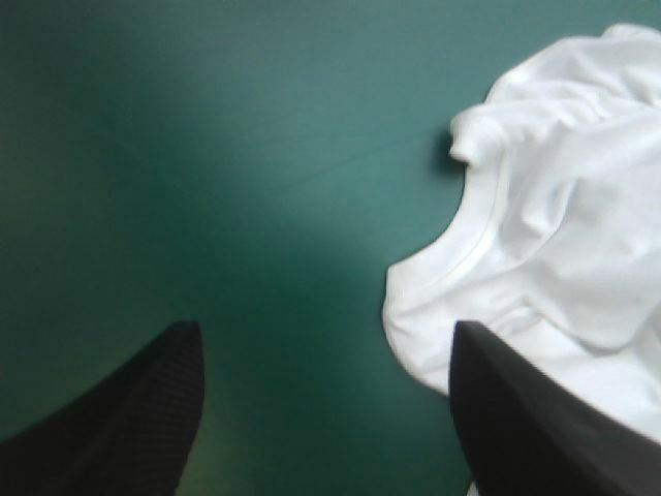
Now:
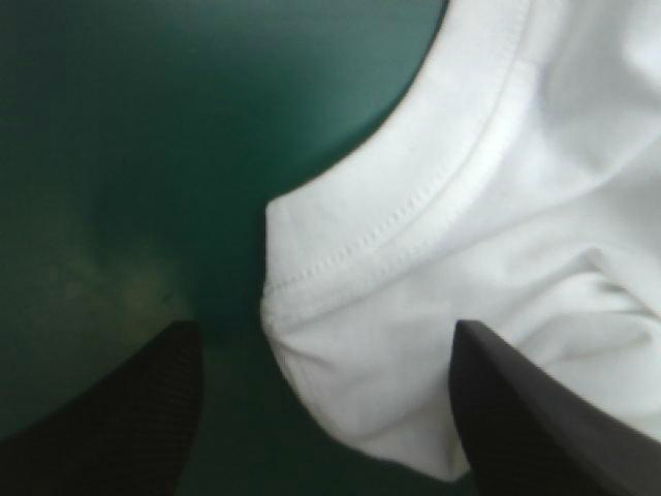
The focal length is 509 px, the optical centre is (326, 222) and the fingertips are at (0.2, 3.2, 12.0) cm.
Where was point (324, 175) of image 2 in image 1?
[412, 256]
